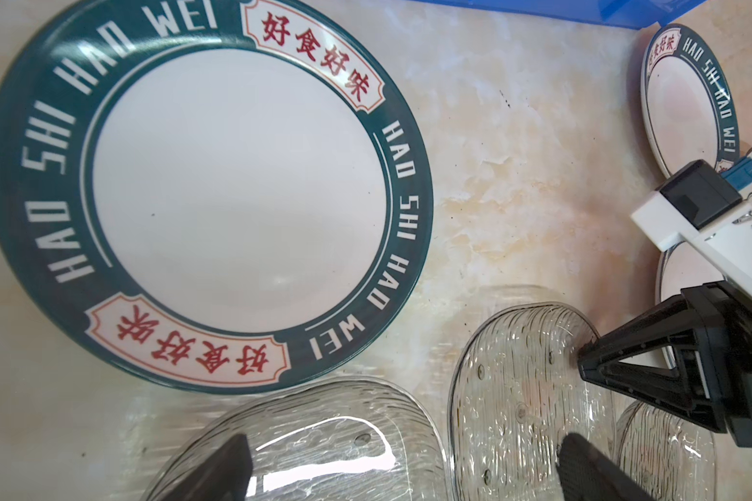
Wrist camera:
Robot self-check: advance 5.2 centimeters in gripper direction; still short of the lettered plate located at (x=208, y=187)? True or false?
True.
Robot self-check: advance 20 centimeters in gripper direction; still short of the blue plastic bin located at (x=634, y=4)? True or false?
True.
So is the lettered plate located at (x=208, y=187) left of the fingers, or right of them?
Left.
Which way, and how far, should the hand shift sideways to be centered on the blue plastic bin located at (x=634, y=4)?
Right by 7.9 inches.
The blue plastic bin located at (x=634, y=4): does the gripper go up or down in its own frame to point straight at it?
Up.
